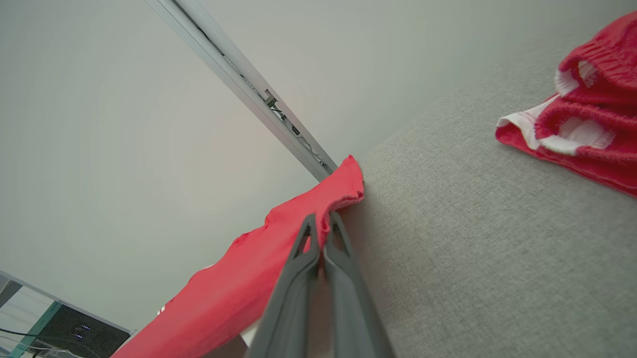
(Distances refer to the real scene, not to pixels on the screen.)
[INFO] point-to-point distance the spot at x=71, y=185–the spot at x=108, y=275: 32.6 cm
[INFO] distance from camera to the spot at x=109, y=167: 60.1 cm
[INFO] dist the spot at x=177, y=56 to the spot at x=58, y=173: 44.1 cm
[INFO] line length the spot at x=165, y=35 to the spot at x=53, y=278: 85.9 cm
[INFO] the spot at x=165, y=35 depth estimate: 48.3 cm
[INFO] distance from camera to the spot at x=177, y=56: 50.4 cm
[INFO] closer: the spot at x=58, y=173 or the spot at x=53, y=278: the spot at x=58, y=173
